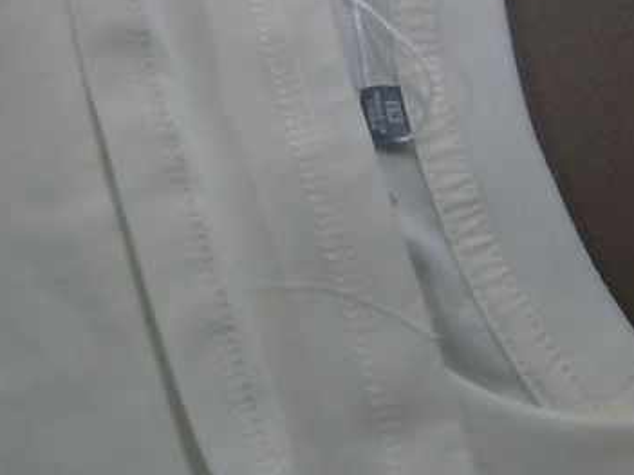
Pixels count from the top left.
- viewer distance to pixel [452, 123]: 21.1 centimetres
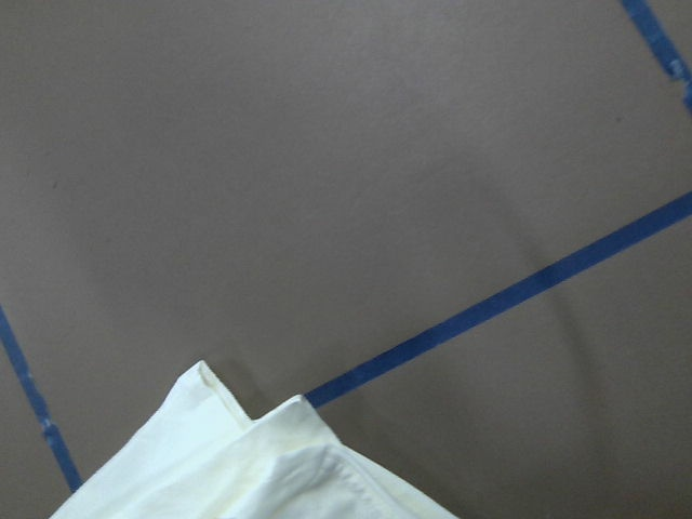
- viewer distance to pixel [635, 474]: 24.1 centimetres
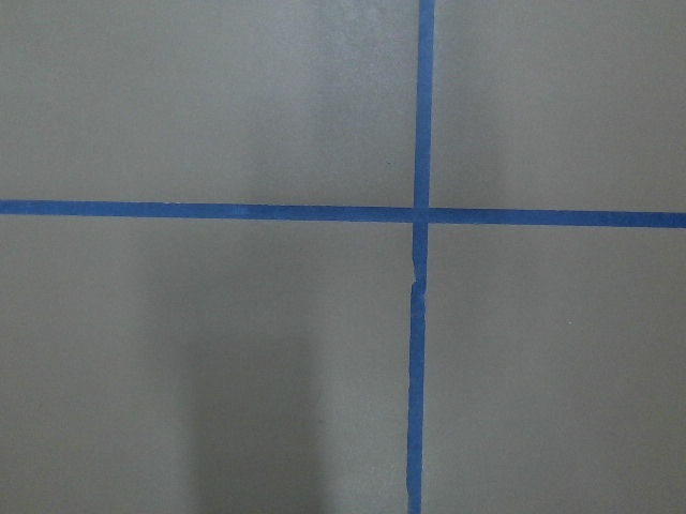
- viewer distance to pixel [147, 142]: 33.4 centimetres
